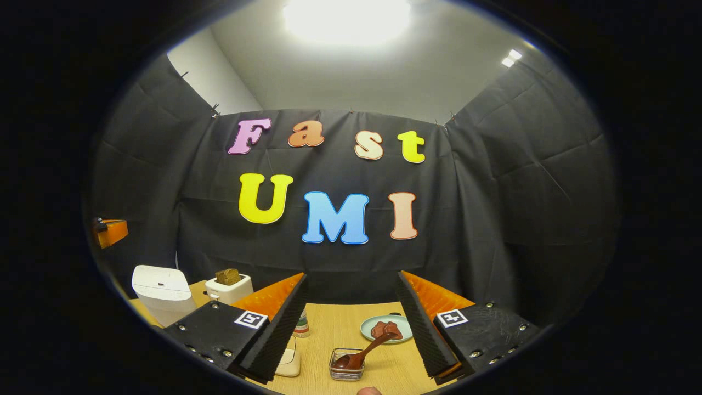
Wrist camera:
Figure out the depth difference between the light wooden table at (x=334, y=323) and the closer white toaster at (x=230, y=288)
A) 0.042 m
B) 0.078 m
B

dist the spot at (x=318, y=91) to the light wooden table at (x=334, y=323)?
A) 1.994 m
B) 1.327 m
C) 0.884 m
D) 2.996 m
D

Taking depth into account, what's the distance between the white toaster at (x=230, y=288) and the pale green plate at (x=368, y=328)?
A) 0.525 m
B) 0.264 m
A

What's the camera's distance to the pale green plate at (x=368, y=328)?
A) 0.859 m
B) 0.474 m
B

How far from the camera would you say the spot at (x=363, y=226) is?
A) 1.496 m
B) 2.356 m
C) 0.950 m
C

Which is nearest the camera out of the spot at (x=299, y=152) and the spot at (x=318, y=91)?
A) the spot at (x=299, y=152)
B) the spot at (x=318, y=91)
A

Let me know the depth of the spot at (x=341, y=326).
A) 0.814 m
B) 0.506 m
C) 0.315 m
B

